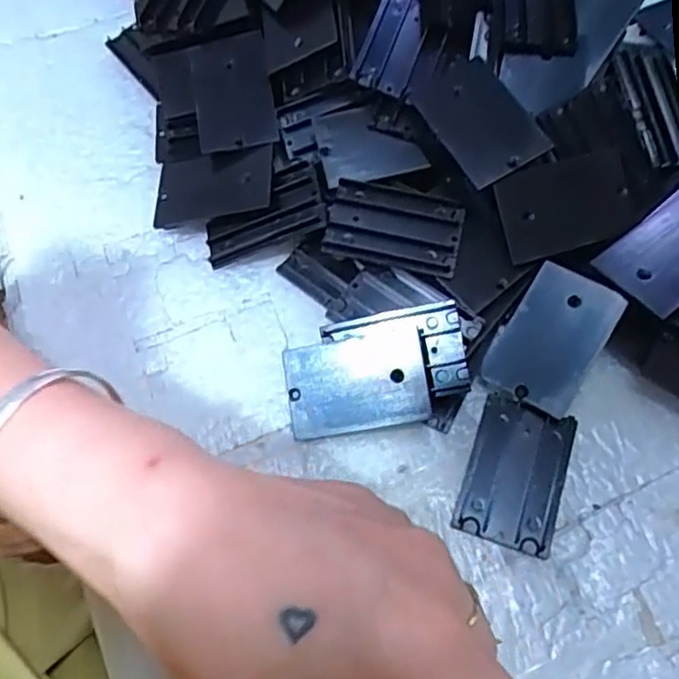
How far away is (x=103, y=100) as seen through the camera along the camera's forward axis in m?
0.343

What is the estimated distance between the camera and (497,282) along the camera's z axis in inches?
10.93

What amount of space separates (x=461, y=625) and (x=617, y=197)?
189 millimetres

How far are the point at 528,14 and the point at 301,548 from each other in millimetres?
240

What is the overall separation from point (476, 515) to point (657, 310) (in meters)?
0.107

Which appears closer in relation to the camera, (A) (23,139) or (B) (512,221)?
(B) (512,221)

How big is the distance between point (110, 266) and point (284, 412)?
0.105 meters

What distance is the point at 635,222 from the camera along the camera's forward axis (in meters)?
0.277

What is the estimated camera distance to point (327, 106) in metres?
0.305

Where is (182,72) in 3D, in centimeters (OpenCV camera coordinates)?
(-7.4, -12.6, 31.9)

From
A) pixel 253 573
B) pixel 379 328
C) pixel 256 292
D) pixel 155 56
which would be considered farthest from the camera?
pixel 155 56

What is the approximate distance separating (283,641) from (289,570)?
0.053 feet

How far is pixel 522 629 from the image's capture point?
0.771 feet

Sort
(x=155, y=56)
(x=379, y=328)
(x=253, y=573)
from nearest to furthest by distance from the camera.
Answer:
(x=253, y=573) < (x=379, y=328) < (x=155, y=56)

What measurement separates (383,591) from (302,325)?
0.454 feet

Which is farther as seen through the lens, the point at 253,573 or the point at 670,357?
the point at 670,357

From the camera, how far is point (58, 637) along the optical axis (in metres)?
0.303

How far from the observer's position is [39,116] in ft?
1.111

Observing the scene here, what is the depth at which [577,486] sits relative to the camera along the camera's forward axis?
0.840ft

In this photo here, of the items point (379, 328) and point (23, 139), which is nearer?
point (379, 328)

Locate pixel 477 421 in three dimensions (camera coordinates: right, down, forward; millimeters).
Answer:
(55, 33, 270)

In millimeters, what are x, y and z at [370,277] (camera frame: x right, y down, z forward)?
(13, -26, 283)

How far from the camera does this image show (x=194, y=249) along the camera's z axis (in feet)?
1.000
